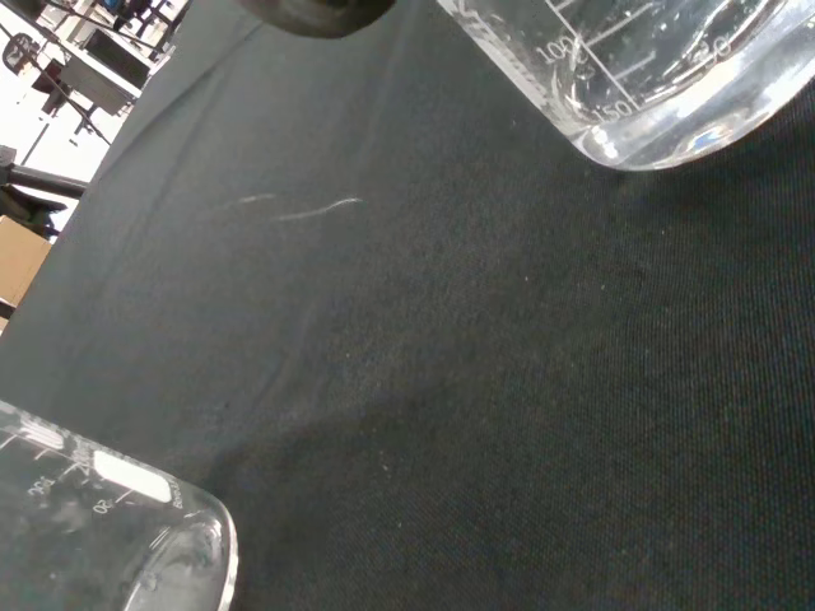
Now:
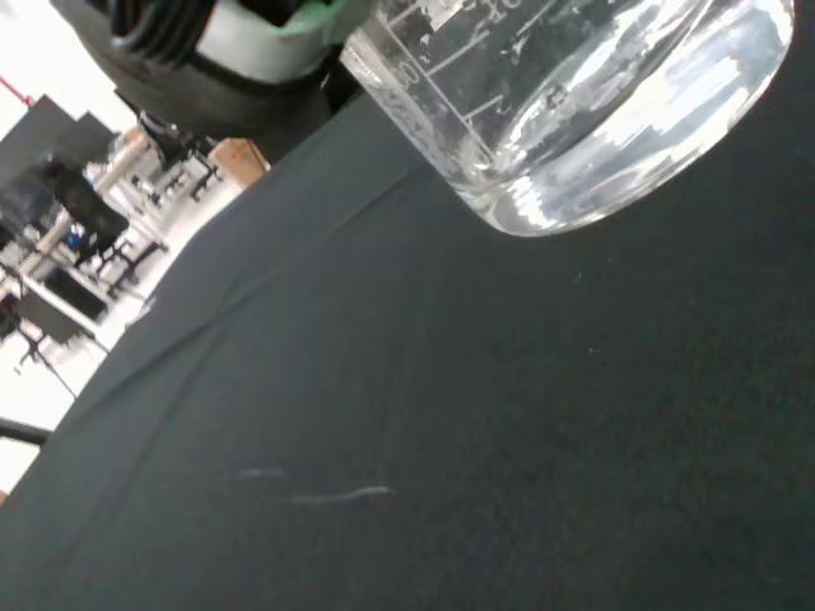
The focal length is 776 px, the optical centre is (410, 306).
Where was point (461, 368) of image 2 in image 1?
[430, 80]
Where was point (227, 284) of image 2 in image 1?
[235, 24]
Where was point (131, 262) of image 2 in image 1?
[171, 23]
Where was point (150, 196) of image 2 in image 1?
out of view
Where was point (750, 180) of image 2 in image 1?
out of view
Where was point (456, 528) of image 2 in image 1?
[407, 226]
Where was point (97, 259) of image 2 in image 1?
[135, 20]
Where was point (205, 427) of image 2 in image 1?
[212, 163]
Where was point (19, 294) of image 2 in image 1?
[63, 60]
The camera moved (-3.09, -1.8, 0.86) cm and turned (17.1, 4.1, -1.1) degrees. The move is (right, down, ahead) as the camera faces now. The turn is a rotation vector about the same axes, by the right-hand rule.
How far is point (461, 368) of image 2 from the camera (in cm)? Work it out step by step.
Same point in image 1: (430, 80)
Lens distortion: small
With the camera's turn undone = (430, 80) rotated by (-17.1, -4.1, 1.1) degrees = (376, 318)
Shift in x = 376 - 461 = -85 px
Pixels from centre = 376 - 410 = -34 px
Depth = (focal length * move right - pixels from centre * move ahead) / shift = (776 * (-3.09) - (-34) * 0.86) / (-85) = (-2397.84 - (-29.24)) / (-85) = -2368.6 / (-85) = 27.9 cm
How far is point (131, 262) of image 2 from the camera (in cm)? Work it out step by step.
Same point in image 1: (171, 23)
Lens distortion: small
With the camera's turn undone = (171, 23) rotated by (-17.1, -4.1, 1.1) degrees = (128, 258)
Shift in y = 258 - 262 = -4 px, too small to triangulate
Estimated depth ~ 563.0 cm
